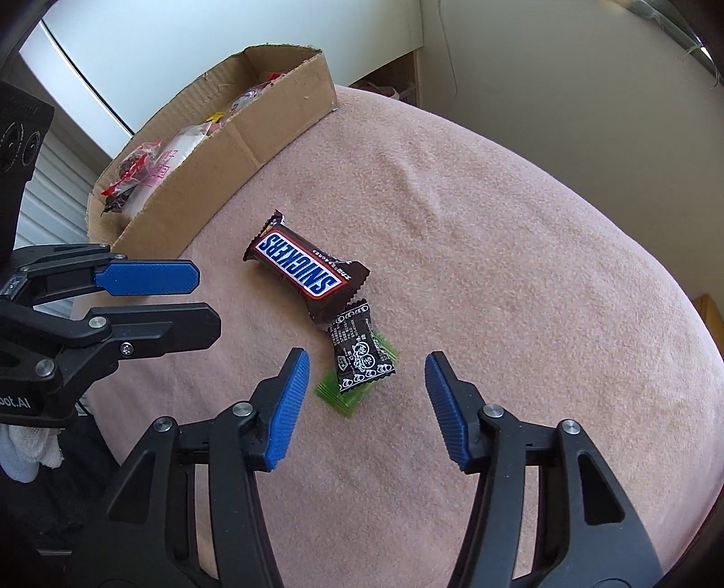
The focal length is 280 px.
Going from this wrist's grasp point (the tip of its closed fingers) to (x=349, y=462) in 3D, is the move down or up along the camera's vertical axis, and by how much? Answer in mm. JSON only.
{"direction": "down", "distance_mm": 58}

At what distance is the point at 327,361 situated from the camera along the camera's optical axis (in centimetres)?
15.1

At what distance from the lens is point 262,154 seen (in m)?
0.20

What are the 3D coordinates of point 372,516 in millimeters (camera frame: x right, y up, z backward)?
(5, -126, -115)

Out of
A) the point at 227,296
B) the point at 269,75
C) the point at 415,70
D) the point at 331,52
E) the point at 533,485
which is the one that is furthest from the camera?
the point at 415,70

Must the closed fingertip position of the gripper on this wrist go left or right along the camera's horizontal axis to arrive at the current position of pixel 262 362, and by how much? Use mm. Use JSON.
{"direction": "left", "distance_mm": 62}

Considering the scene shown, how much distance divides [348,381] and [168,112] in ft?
1.14

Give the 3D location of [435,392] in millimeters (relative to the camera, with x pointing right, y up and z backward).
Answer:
(28, -41, -100)

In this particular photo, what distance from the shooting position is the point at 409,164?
0.607ft

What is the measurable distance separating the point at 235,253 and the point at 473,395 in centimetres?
17.8

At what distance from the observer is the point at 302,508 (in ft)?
0.40

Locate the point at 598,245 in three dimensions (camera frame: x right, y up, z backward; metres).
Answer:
(0.163, 0.029, -0.140)

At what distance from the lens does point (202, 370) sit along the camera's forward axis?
159mm

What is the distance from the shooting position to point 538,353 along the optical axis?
0.13 meters

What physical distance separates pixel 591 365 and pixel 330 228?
0.19m

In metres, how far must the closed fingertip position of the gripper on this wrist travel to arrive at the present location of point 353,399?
0.02

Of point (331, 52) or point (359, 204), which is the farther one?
point (331, 52)

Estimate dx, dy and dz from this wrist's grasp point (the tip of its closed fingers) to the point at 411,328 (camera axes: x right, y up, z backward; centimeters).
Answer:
(2.5, 1.4, -1.9)

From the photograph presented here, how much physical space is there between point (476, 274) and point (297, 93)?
0.19 metres

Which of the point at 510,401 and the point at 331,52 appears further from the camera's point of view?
the point at 331,52

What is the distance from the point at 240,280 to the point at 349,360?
0.10m

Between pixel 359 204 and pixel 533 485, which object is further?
pixel 359 204

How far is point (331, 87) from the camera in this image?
0.20 metres

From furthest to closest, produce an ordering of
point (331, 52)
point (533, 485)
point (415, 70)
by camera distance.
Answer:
point (415, 70)
point (331, 52)
point (533, 485)

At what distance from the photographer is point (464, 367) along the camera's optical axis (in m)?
0.14

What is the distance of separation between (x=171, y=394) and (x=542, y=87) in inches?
28.07

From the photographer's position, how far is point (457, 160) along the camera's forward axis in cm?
18.1
